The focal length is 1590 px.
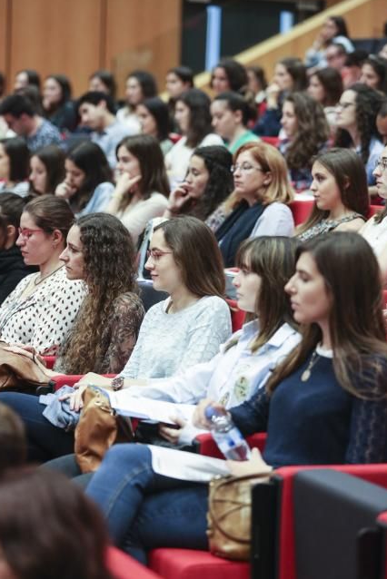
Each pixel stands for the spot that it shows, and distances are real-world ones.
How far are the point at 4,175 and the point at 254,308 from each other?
16.9 feet

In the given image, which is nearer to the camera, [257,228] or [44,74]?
[257,228]

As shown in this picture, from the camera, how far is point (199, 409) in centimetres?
408

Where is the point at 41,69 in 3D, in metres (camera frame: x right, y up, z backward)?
(-1.69, 2.44, -17.56)

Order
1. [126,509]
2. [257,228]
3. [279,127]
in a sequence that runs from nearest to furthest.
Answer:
[126,509], [257,228], [279,127]

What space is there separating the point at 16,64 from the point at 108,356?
12.5 m

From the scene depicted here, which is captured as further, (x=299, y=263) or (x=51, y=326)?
(x=51, y=326)

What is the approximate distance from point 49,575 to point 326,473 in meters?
1.29

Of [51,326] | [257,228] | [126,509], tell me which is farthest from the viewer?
[257,228]

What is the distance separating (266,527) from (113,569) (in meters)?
0.79

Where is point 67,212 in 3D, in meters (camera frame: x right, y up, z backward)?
(-0.49, 0.30, -6.19)

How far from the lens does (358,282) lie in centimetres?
369

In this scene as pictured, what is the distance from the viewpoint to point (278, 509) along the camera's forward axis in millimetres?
3511

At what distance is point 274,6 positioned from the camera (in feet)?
55.4

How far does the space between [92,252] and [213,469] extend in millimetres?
1814

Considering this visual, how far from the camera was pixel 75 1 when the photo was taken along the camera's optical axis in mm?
17462

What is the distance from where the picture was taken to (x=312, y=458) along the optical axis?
3.77m

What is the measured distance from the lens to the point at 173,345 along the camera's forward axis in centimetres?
493

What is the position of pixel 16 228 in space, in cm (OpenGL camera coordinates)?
(-77, 27, -692)

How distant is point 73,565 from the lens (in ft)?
7.48

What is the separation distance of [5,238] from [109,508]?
11.0ft

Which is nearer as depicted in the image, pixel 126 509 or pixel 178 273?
pixel 126 509

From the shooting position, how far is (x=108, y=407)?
4.39m
